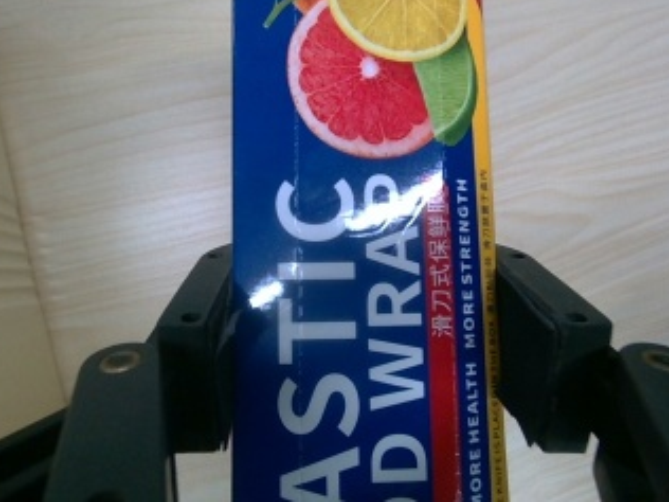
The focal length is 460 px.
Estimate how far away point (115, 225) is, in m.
0.260
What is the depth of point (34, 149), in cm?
25.3
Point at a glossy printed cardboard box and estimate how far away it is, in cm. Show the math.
Position in the image: (369, 414)
Endpoints: (233, 247), (492, 247)
Size in the image = 492 - 233 = 259 px
Physical size ≈ 5.0 cm
Depth = focal length × physical size / size in the image = 460 × 5.0 / 259 = 8.9 cm
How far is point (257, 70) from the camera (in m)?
0.091
